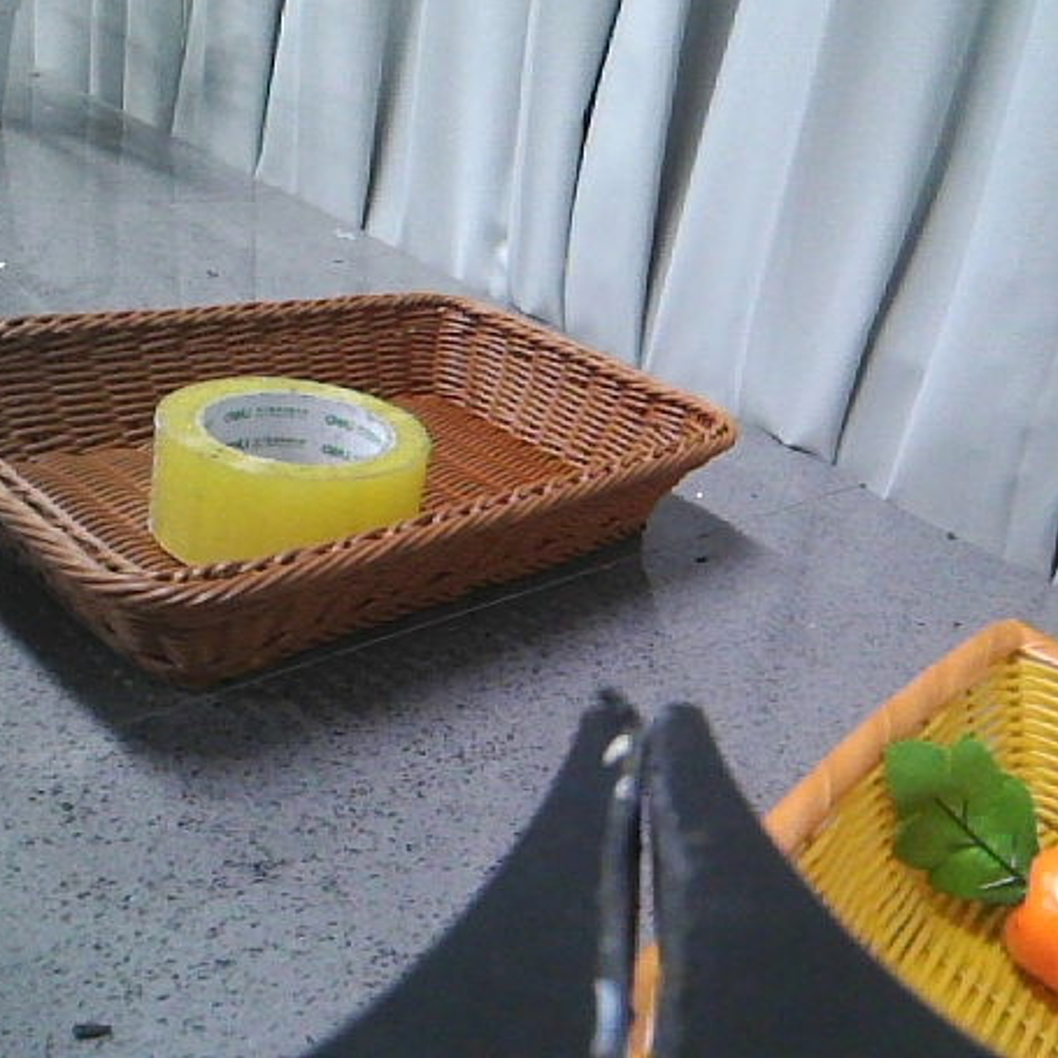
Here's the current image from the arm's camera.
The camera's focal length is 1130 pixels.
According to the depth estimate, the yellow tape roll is 0.430 meters from the camera.
